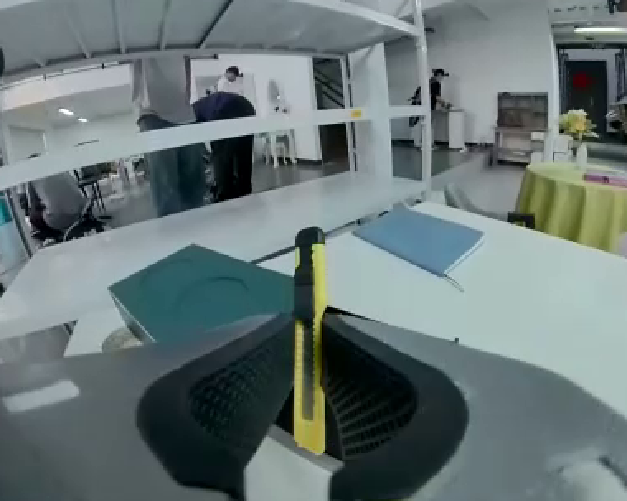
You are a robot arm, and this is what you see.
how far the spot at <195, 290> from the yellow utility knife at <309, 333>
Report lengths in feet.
Best guess: 0.7 ft.

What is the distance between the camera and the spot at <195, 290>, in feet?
I'd say 0.9 ft.

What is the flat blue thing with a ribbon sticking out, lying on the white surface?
It is a notebook with a ribbon bookmark.

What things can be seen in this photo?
A utility knife, a blue notebook, a dark green box-like object, a white shelf, a table with flowers, and several people.

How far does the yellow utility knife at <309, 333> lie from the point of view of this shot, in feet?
That's 0.4 ft.

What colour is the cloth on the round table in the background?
The cloth is yellow-green.

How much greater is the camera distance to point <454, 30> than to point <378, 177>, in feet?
About 4.1 ft.

